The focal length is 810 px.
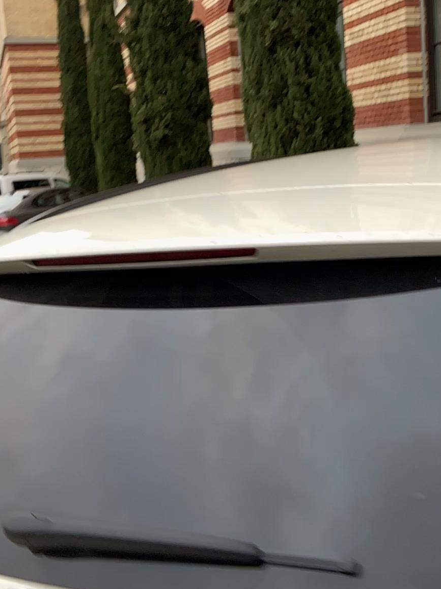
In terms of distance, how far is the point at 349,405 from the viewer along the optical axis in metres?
0.87

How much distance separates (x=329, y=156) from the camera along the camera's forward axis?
1550mm

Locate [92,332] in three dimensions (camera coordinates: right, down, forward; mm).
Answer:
(-168, 49, 1099)

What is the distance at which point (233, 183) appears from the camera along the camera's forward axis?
1402 millimetres

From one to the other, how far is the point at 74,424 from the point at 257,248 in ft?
1.01

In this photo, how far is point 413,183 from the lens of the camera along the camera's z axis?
112 centimetres

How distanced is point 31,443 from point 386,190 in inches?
22.3

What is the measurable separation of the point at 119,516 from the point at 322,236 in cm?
38

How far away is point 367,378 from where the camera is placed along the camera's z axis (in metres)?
0.88

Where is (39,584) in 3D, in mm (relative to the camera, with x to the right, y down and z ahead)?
(-193, 310, 917)

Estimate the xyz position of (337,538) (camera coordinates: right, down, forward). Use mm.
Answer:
(113, 234, 801)

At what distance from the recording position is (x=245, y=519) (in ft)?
2.77

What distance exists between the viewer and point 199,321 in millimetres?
1022

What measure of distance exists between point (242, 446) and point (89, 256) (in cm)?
36

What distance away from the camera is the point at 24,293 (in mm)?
1252

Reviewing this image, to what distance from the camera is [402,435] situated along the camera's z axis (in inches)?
32.9
